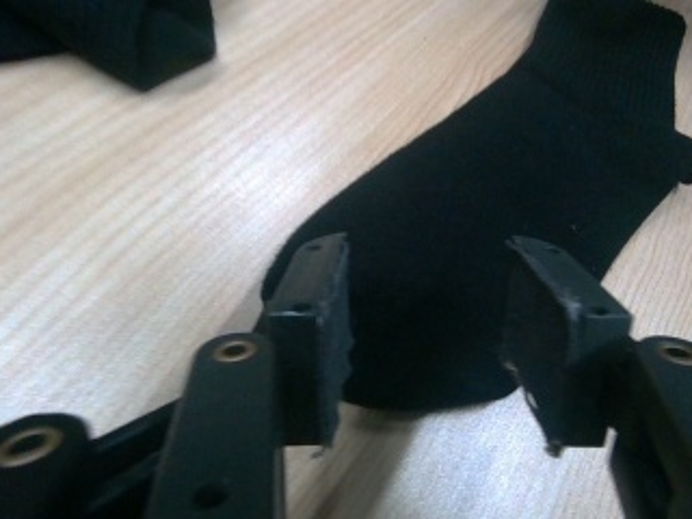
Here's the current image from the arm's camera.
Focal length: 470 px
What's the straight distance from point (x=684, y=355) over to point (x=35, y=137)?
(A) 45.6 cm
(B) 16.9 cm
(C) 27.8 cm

(B) 16.9 cm

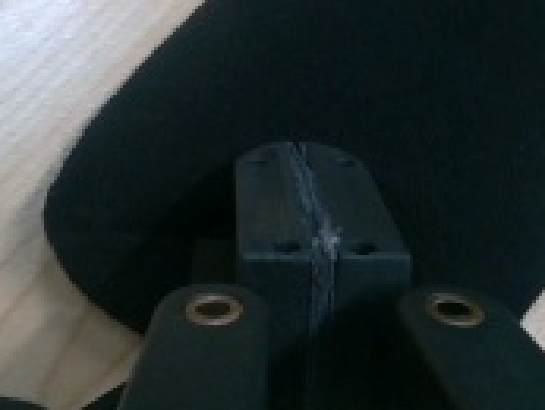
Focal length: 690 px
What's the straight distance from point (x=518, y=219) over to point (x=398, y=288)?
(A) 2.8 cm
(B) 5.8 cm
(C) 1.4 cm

(B) 5.8 cm

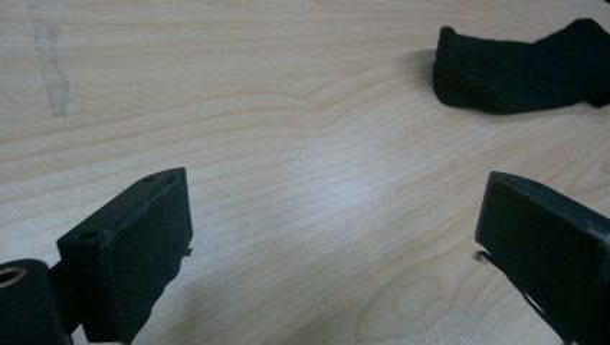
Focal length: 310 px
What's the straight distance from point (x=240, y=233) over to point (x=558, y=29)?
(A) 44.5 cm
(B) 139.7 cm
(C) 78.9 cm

(A) 44.5 cm

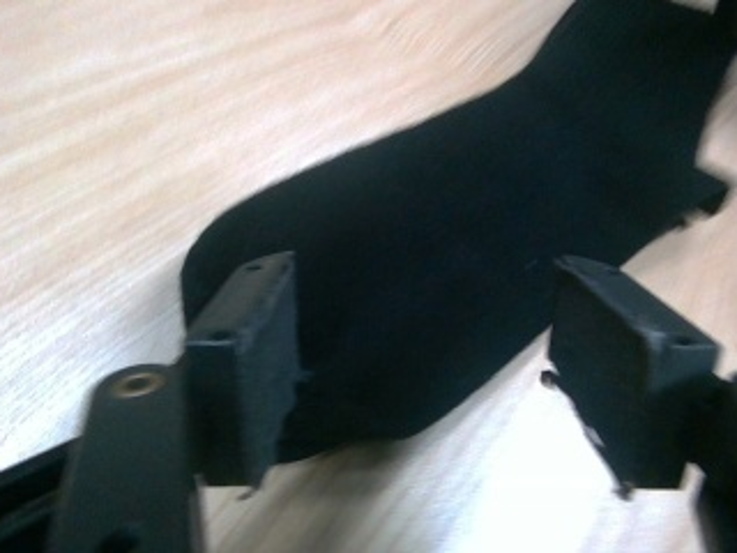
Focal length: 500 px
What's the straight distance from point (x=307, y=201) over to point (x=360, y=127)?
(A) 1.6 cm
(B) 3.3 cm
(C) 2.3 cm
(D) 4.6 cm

(D) 4.6 cm

